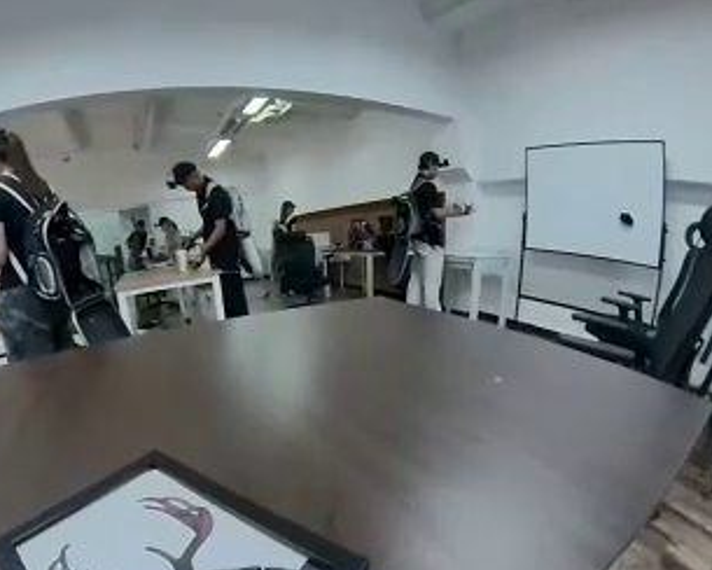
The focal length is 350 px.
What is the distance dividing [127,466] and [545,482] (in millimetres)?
339

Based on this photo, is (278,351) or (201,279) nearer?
(278,351)

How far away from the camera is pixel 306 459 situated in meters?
0.258

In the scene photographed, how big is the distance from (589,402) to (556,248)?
3100mm

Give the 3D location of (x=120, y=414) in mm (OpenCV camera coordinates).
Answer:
(-263, 134, 318)

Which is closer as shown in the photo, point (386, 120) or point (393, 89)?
point (393, 89)

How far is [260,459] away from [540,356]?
1.519 ft

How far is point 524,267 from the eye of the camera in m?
3.368

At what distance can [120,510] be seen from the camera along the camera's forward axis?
6.63 inches

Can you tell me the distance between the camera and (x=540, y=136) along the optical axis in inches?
123.88

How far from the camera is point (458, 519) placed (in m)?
0.198

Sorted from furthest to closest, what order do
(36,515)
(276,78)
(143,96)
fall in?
(276,78), (143,96), (36,515)

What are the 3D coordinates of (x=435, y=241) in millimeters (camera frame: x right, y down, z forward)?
(725, -404, 3418)

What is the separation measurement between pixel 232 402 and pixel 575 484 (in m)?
0.336

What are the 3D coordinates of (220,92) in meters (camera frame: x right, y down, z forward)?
(-0.957, -1.556, 2.633)

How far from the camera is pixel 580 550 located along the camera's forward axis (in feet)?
0.561

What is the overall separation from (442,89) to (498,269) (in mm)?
1860

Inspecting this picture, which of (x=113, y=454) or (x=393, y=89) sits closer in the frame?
(x=113, y=454)

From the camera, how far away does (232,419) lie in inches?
12.50

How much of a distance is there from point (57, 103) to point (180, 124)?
111.89 inches

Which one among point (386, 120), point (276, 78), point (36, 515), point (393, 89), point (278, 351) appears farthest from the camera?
point (386, 120)

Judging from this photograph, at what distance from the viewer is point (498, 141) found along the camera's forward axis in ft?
11.464

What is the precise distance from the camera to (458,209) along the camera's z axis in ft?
11.621
